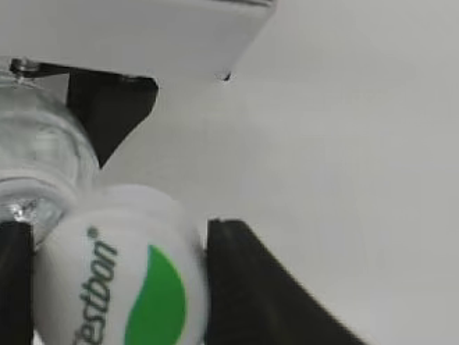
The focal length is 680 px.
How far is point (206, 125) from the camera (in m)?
0.31
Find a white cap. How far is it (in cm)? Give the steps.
Position in the image: (123, 305)
Endpoints: (34, 289), (206, 289)
Span in the image = 206 - 34 = 172 px
True span: about 2.8 cm
Depth = focal length * true span / span in the image = 680 * 2.8 / 172 = 11.1 cm
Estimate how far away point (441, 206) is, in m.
0.34
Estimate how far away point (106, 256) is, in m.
0.11
